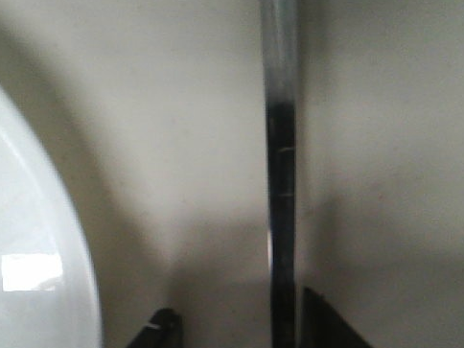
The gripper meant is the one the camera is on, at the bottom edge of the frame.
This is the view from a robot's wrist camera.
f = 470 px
[INFO] required lateral move for the round white plate at x=16, y=322: Left
